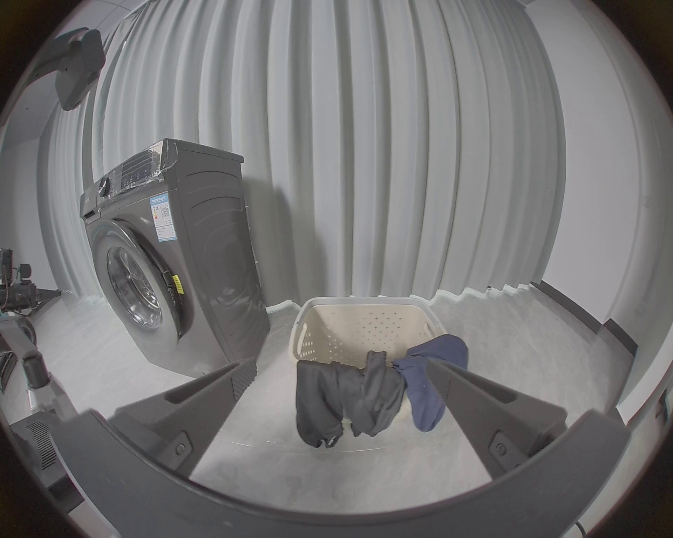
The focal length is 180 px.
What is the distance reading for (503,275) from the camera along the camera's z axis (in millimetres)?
1062

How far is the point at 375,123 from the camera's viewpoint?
681mm

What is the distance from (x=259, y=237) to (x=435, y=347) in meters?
0.905

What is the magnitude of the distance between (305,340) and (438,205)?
0.923 meters

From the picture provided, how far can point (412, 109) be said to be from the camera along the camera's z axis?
66.1 cm

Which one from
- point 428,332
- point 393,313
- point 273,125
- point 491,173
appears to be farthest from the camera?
point 491,173

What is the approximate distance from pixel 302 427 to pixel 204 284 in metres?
0.459

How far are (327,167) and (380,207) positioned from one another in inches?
12.59

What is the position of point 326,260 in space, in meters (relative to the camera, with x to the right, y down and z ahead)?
(-0.056, -0.046, 1.018)

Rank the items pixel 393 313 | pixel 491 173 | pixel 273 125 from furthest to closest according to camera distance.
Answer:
pixel 491 173 > pixel 273 125 > pixel 393 313

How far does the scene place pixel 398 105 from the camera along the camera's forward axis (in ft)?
2.232

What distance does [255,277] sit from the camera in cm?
78.0

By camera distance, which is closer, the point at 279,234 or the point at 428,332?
the point at 428,332

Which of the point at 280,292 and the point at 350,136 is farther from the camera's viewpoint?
the point at 280,292

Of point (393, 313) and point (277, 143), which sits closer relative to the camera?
point (393, 313)

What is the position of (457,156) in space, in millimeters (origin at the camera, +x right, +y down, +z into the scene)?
(620, -576, 742)

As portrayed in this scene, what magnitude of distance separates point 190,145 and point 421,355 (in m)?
0.750

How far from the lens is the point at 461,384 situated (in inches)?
2.64

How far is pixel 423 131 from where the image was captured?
710mm

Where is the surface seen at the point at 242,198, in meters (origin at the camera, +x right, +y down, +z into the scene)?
(-0.375, -0.279, 0.649)

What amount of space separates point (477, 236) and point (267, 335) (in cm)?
132.6

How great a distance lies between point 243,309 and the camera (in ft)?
2.140

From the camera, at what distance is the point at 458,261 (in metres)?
1.038
